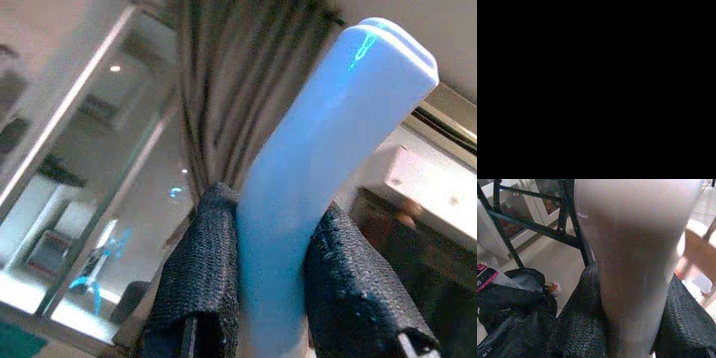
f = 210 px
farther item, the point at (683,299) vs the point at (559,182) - the point at (559,182)
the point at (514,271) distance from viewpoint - 1.040 m
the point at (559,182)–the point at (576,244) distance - 0.202 m
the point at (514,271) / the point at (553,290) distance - 0.211 m
